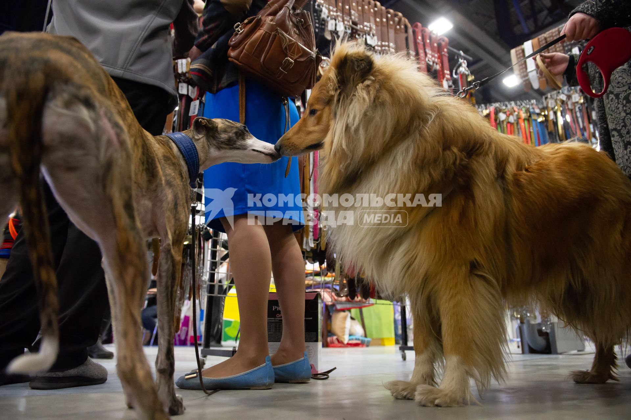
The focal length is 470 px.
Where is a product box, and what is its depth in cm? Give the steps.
Position in the image: (308, 326)
Edges: (268, 301), (321, 345)
Apparent span = sqrt((321 - 268)^2 + (345 - 301)^2) = 69 px
Physical span: about 24.4 cm
Depth = focal length * physical span / apparent span = 470 * 24.4 / 69 = 166.2 cm
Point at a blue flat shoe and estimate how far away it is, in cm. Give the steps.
Position in the image: (233, 381)
Edges: (175, 383), (272, 376)
Apparent span = sqrt((272 - 175)^2 + (383 - 376)^2) = 97 px
Physical span: about 23.7 cm
Depth = focal length * physical span / apparent span = 470 * 23.7 / 97 = 114.8 cm
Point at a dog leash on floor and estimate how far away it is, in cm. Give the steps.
Position in the image: (194, 284)
Edges: (192, 189), (205, 394)
Apparent span = sqrt((205 - 192)^2 + (394 - 189)^2) = 205 px
Physical span: about 45.3 cm
Depth = focal length * physical span / apparent span = 470 * 45.3 / 205 = 103.9 cm
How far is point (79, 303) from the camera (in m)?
1.175
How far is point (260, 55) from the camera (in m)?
1.245
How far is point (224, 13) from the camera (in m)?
1.336
